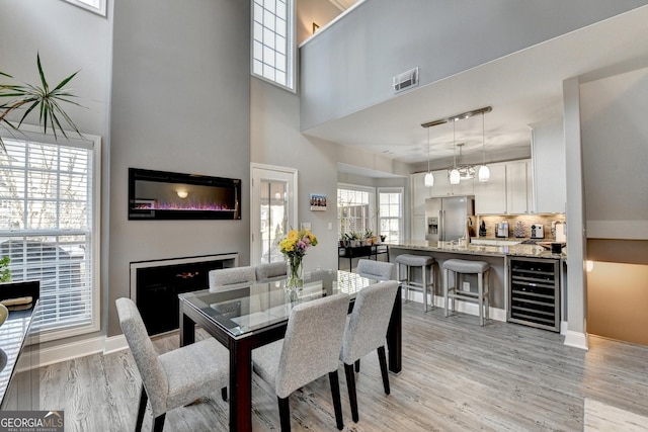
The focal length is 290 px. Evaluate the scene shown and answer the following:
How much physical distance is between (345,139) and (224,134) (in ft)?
7.17

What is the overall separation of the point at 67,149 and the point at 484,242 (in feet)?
22.1

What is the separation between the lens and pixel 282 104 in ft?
14.6

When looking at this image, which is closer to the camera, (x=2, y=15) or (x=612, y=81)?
(x=2, y=15)

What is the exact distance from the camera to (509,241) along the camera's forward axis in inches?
232

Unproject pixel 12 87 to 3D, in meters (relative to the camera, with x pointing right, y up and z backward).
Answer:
(-1.55, 0.64, -1.42)

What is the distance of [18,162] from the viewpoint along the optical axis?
2.53m

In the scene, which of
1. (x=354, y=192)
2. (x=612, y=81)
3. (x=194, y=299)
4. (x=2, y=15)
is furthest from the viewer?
(x=354, y=192)

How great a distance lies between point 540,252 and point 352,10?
387 centimetres

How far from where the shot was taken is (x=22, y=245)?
2555mm

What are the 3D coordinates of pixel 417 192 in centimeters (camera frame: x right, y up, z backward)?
(233, 58, -712)

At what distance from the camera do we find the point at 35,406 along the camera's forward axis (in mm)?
1871

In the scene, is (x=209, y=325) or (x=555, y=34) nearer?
(x=209, y=325)

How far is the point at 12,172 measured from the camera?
250cm

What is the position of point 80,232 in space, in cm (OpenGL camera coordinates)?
(-240, -16, -282)

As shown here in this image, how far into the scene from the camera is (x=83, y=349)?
9.20 ft

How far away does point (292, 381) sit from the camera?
1.56m

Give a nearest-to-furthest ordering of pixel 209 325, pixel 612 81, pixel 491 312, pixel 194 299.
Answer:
pixel 209 325 < pixel 194 299 < pixel 612 81 < pixel 491 312

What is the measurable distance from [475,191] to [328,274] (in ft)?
15.3

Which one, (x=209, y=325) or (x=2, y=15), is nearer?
(x=209, y=325)

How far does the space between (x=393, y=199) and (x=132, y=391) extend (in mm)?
6479

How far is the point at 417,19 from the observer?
305 cm

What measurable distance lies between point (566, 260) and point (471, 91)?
81.6 inches
